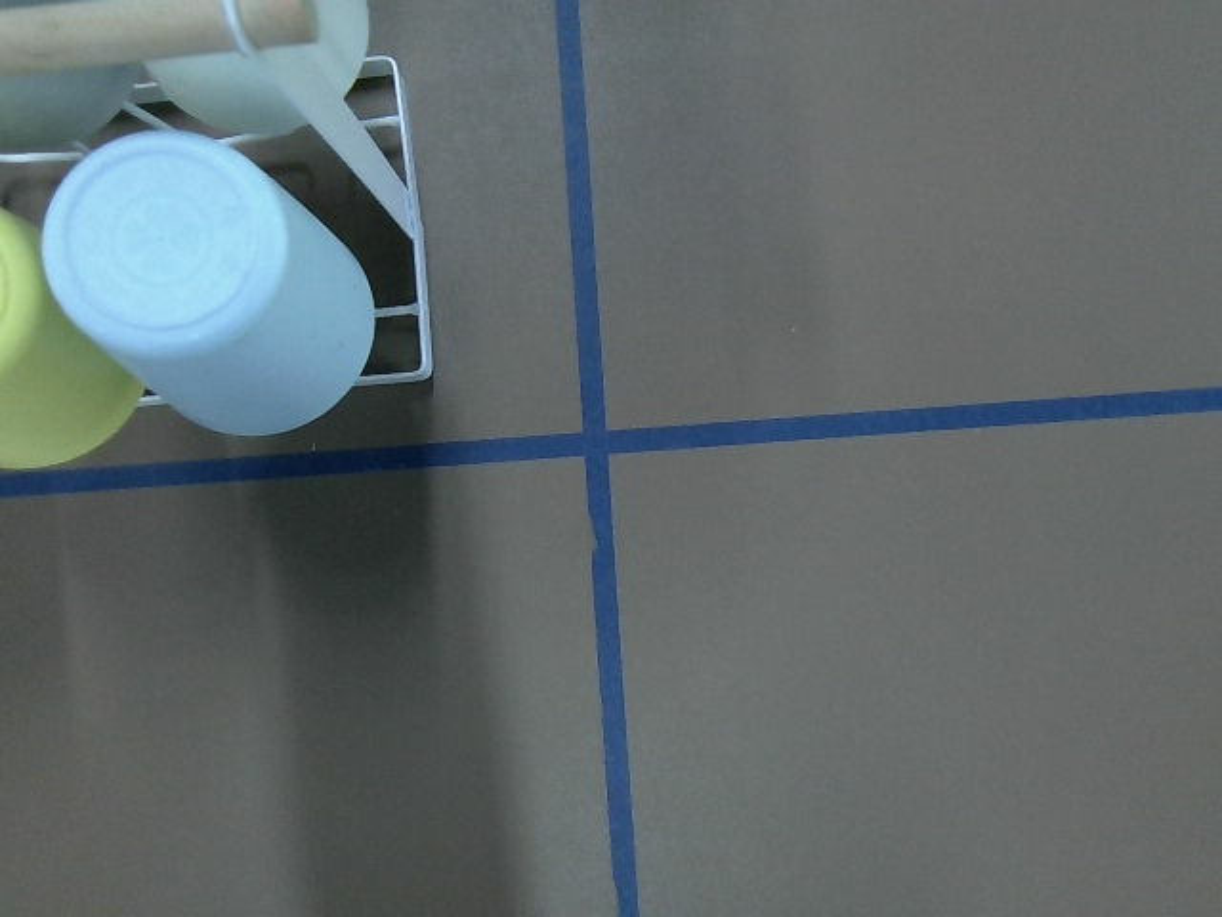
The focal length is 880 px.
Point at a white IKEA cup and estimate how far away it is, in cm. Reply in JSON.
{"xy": [180, 256], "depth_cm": 21.0}
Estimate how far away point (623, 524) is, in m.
0.37
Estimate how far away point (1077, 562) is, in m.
0.37
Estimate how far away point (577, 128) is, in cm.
37.1
